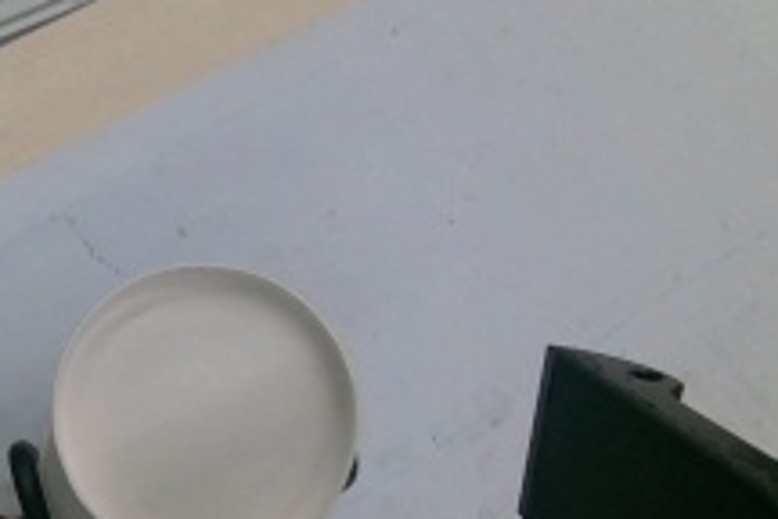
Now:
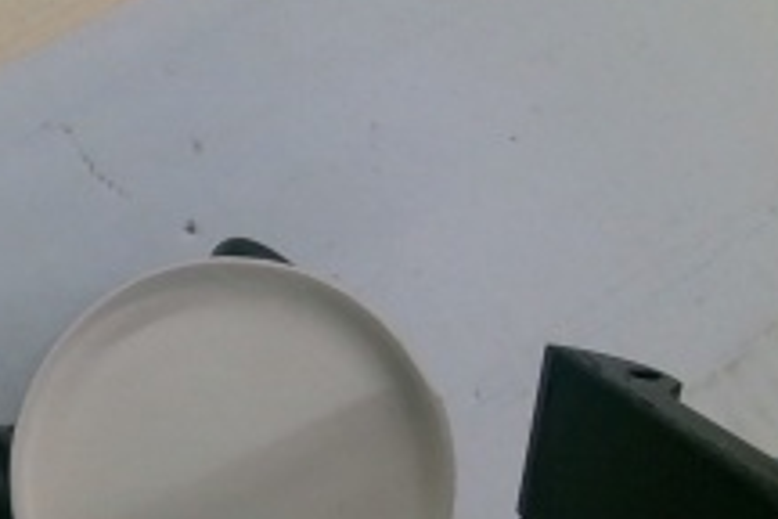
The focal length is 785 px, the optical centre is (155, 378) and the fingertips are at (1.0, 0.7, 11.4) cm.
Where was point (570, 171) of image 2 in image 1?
[501, 247]
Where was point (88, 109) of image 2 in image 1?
[88, 203]
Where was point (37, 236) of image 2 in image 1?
[46, 309]
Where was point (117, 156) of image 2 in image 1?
[113, 242]
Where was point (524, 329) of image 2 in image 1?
[470, 382]
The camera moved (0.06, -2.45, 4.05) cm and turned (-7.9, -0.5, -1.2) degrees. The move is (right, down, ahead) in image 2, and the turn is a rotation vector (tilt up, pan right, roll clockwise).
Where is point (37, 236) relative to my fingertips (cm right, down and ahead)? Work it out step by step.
In image 1: (46, 309)
Lens distortion: small
Corrected for the turn = (46, 309) rotated by (7.9, 0.5, 1.2) degrees = (53, 196)
Parallax in y = 196 - 236 = -40 px
Pixels from centre = 196 - 378 = -182 px
Depth = (focal length * move down - pixels from centre * move ahead) / parallax = (785 * (-2.45) - (-182) * 4.05) / (-40) = (-1923.25 - (-737.1)) / (-40) = -1186.15 / (-40) = 29.7 cm
Right of the camera = (x - centre x) * depth / focal length = (37 - 155) * 29.7 / 785 = -4.5 cm
Down from the camera = (y - centre y) * depth / focal length = (236 - 378) * 29.7 / 785 = -5.4 cm
From the fingertips = (right, down, depth) - fingertips = (-4.5, -5.4, 29.7) - (1.0, 0.7, 11.4) = (-5.5, -6.1, 18.3) cm
Between the fingers? no
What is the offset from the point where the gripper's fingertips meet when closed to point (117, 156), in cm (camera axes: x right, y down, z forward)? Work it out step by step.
In image 1: (113, 242)
Lens distortion: small
Corrected for the turn = (113, 242) rotated by (7.9, 0.5, 1.2) degrees = (123, 126)
Parallax in y = 126 - 156 = -30 px
Pixels from centre = 126 - 378 = -252 px
Depth = (focal length * move down - pixels from centre * move ahead) / parallax = (785 * (-2.45) - (-252) * 4.05) / (-30) = (-1923.25 - (-1020.6)) / (-30) = -902.65 / (-30) = 30.1 cm
Right of the camera = (x - centre x) * depth / focal length = (117 - 155) * 30.1 / 785 = -1.5 cm
Down from the camera = (y - centre y) * depth / focal length = (156 - 378) * 30.1 / 785 = -8.5 cm
From the fingertips = (right, down, depth) - fingertips = (-1.5, -8.5, 30.1) - (1.0, 0.7, 11.4) = (-2.5, -9.2, 18.7) cm
Between the fingers? no
